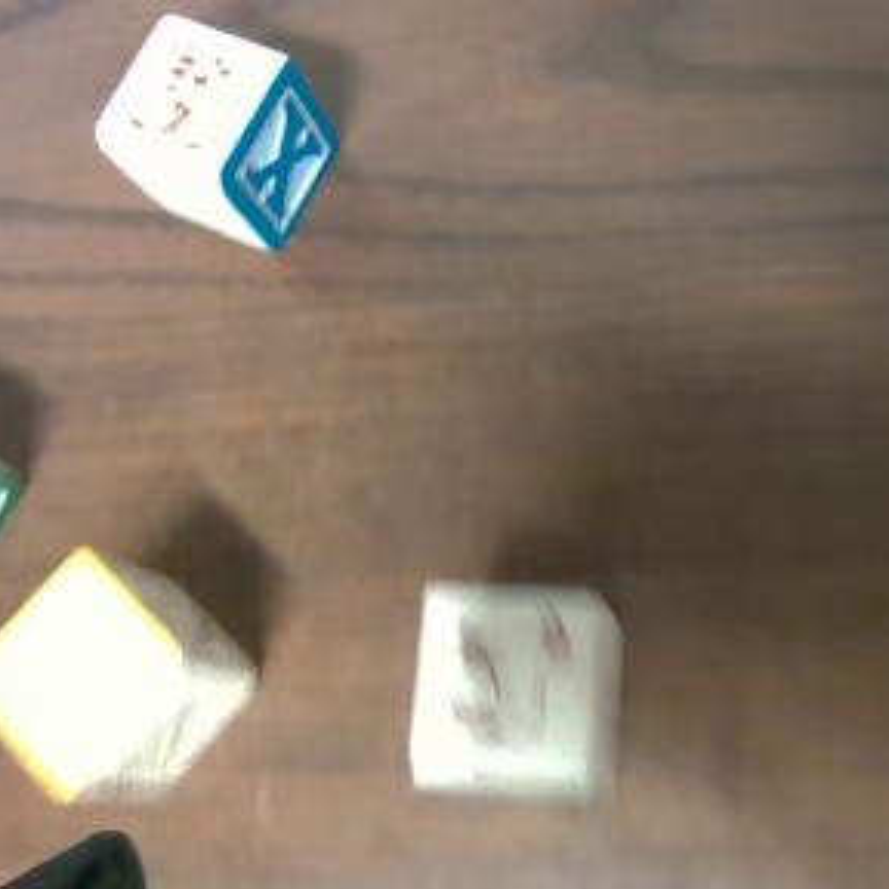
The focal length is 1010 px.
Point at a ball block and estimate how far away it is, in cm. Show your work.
Position in the image: (513, 723)
Edge pixels: (510, 795), (522, 589)
Span in the image = sqrt((522 - 510)**2 + (795 - 589)**2) = 206 px
Physical span ~ 3.3 cm
Depth = focal length * physical span / span in the image = 1010 * 3.3 / 206 = 16.2 cm
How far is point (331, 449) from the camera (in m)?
0.208
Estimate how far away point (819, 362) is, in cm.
19.8
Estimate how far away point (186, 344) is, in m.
0.218
